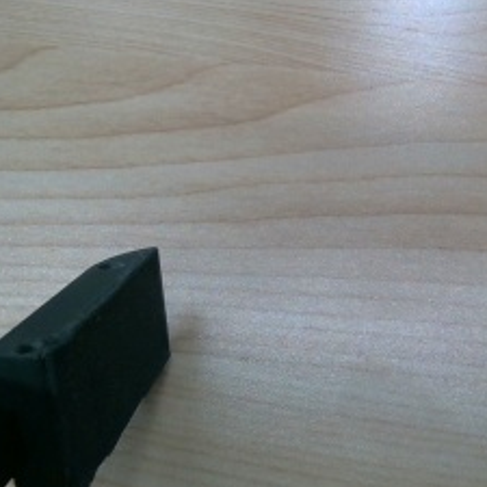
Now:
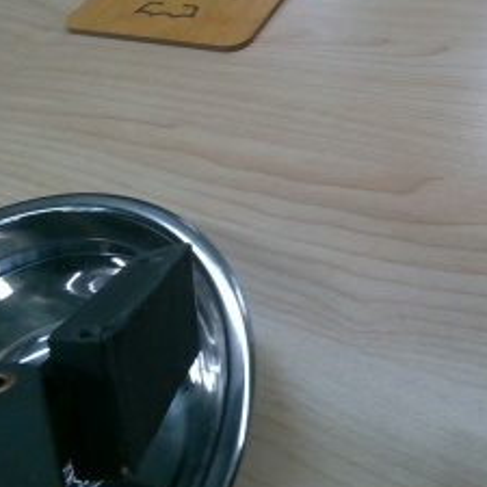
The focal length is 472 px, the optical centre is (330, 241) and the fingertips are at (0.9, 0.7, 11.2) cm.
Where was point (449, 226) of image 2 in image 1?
[48, 109]
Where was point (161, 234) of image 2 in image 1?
out of view
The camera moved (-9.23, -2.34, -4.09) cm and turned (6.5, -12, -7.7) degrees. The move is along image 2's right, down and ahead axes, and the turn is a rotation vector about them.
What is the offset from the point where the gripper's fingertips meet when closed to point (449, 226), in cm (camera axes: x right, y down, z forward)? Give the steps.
Same point in image 1: (48, 109)
Lens distortion: small
Corrected for the turn = (48, 109) rotated by (-6.5, 12, 7.7) degrees = (188, 148)
Parallax in x = 188 − 449 = -261 px
Pixels from centre = 188 − 330 = -142 px
Depth = (focal length × move right − pixels from centre × move ahead) ÷ parallax = (472 × (-9.23) − (-142) × (-4.09)) ÷ (-261) = (-4356.56 − 580.78) ÷ (-261) = -4937.34 ÷ (-261) = 18.9 cm
Right of the camera = (x − centre x) × depth ÷ focal length = (449 − 330) × 18.9 ÷ 472 = 4.8 cm
Down from the camera = (y − centre y) × depth ÷ focal length = (226 − 241) × 18.9 ÷ 472 = -0.6 cm
From the fingertips = (right, down, depth) − fingertips = (4.8, -0.6, 18.9) − (0.9, 0.7, 11.2) = (3.9, -1.3, 7.7) cm
Would the fingertips close on that exact spot? no
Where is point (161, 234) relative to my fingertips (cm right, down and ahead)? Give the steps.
Same point in image 1: out of view, so can't triangulate
Estimated depth ≈ 14.6 cm
Right of the camera = (x − centre x) × depth ÷ focal length = (161 − 330) × 14.6 ÷ 472 = -5.2 cm
Down from the camera = (y − centre y) × depth ÷ focal length = (234 − 241) × 14.6 ÷ 472 = -0.2 cm
From the fingertips = (right, down, depth) − fingertips = (-5.2, -0.2, 14.6) − (0.9, 0.7, 11.2) = (-6.1, -0.9, 3.4) cm
Would the fingertips close on that exact spot? no
